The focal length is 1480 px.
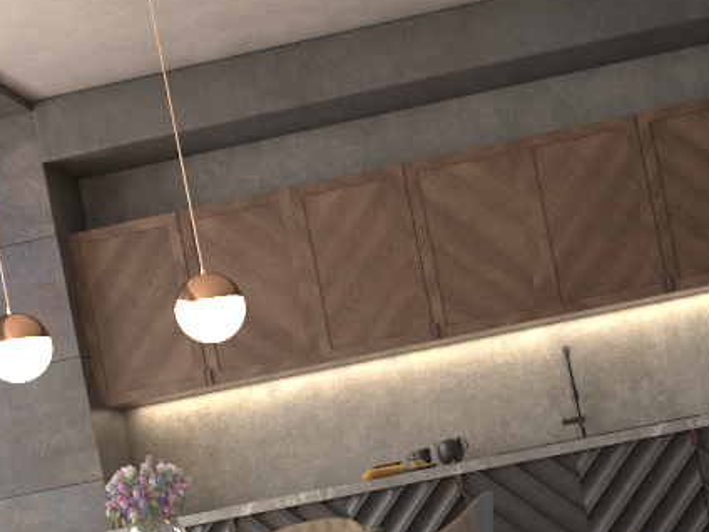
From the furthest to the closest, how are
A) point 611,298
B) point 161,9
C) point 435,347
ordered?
1. point 435,347
2. point 611,298
3. point 161,9

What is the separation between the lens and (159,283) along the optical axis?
7.37 m

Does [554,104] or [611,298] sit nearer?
[611,298]

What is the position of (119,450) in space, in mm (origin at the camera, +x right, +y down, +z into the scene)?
(-1181, 931, 7483)

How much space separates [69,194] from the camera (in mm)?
7670

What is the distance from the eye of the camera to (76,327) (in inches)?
287

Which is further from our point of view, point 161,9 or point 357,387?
point 357,387

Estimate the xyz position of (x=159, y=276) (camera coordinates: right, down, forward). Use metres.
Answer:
(-0.95, 0.06, 7.37)

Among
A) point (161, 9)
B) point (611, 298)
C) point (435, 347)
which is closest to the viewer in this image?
point (161, 9)

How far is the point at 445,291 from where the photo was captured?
713cm

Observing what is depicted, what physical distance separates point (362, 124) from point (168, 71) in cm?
100

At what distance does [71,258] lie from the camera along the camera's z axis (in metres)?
7.45

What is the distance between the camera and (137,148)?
7437mm

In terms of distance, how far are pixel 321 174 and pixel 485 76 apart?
992 millimetres

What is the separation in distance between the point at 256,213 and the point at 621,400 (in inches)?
79.3

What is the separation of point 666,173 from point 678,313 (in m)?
0.73

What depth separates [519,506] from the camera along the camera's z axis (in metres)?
6.73

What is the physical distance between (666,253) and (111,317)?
107 inches

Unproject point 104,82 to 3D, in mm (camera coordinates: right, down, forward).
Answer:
(-1182, -855, 7344)

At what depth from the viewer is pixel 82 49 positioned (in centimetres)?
681

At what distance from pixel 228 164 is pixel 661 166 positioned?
86.8 inches

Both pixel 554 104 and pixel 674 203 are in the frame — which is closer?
pixel 674 203

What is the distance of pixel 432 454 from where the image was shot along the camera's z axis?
739cm
